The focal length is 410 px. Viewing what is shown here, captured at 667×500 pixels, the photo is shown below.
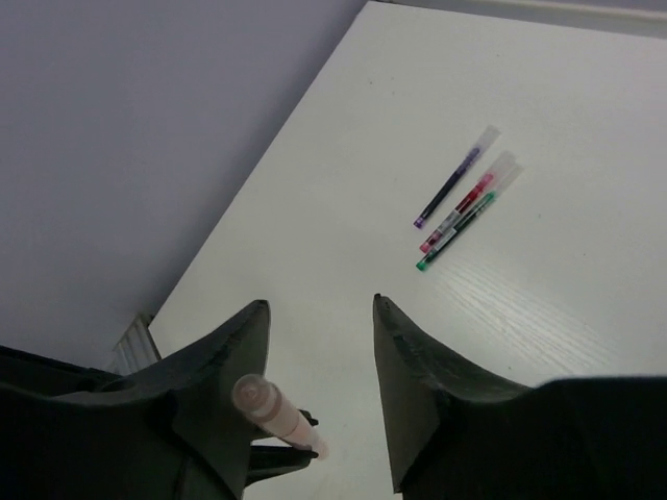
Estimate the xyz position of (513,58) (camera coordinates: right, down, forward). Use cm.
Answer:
(20.9, -22.9, 48.0)

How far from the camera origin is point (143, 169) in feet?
2.101

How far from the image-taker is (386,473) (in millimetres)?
87

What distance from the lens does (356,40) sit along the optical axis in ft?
2.185

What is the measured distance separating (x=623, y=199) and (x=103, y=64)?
0.627m

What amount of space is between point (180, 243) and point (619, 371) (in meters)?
0.666

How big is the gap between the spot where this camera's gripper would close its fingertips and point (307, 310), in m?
0.392

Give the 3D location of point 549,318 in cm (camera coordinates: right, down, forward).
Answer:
(19.2, 5.9, 36.7)

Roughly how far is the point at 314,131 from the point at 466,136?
0.258 meters

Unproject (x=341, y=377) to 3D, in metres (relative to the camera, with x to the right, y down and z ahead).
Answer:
(0.007, 0.144, 0.474)

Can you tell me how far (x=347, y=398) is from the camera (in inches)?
18.12

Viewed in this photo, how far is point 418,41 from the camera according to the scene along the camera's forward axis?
583mm

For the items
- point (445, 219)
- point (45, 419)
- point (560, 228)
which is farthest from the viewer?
point (445, 219)

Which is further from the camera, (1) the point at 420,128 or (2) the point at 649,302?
(1) the point at 420,128

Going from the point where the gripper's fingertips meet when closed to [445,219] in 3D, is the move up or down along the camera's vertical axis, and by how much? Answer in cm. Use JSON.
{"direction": "up", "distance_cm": 5.7}

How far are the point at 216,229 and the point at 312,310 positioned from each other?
0.285 meters

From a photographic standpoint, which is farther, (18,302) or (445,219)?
(18,302)

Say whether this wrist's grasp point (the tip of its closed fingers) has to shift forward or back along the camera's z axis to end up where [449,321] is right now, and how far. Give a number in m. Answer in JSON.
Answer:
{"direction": "forward", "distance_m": 0.272}

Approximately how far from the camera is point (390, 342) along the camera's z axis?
0.099 meters

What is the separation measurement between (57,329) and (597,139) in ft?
2.714

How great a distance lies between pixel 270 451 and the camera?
0.151 meters

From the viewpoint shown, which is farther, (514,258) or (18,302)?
(18,302)

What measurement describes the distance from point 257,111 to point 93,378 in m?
0.619

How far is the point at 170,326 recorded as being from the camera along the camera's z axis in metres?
0.708

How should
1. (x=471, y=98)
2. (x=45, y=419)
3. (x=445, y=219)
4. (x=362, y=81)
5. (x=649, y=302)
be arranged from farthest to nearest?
(x=362, y=81) > (x=471, y=98) > (x=445, y=219) > (x=649, y=302) > (x=45, y=419)

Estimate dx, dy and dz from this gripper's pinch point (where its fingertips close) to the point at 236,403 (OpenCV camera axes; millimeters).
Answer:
(-16, 13, -61)

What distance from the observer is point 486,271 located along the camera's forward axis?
0.416m
